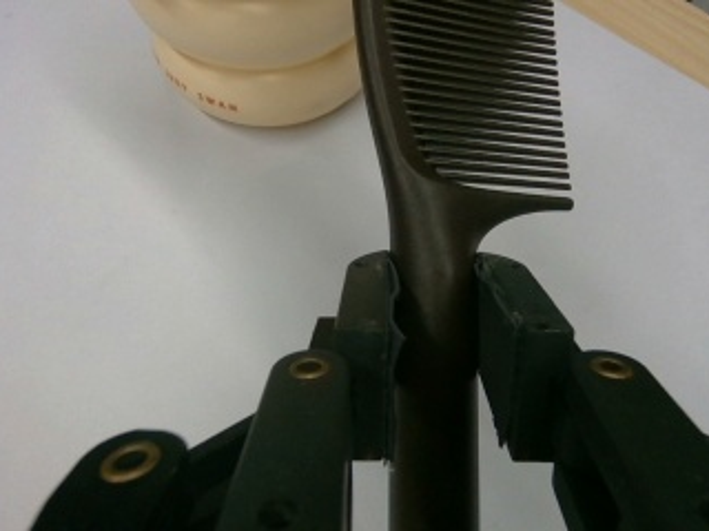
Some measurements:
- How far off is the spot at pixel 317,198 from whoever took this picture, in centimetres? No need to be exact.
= 21
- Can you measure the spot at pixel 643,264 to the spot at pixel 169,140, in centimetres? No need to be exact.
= 21
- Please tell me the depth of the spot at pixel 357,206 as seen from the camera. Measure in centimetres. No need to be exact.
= 21
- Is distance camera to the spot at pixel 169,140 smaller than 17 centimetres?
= no
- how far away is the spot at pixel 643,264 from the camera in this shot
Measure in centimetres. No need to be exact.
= 19
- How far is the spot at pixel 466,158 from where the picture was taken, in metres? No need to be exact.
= 0.08
